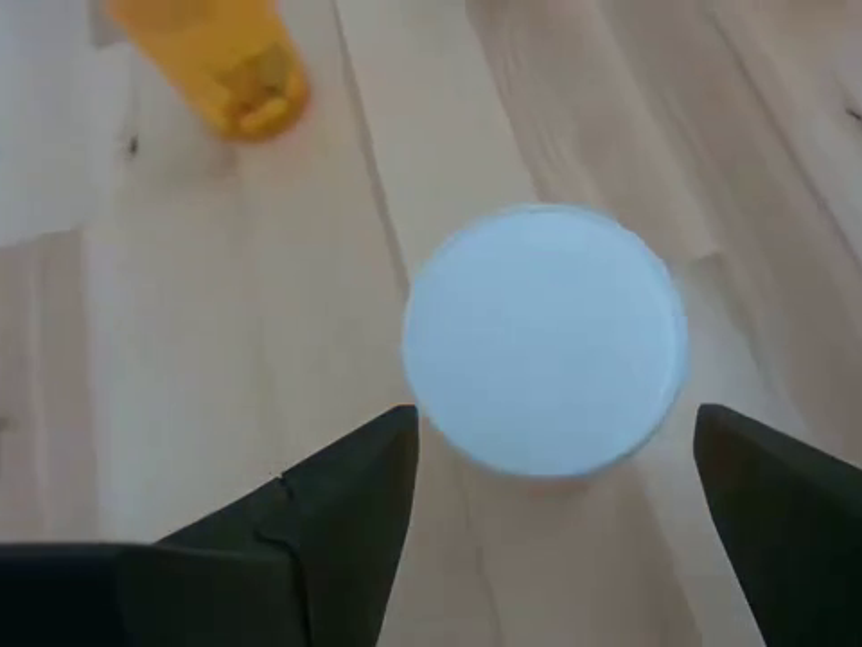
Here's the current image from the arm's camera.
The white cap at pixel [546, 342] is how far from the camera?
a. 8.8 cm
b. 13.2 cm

a

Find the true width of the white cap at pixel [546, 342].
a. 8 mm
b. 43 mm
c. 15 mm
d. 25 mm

b

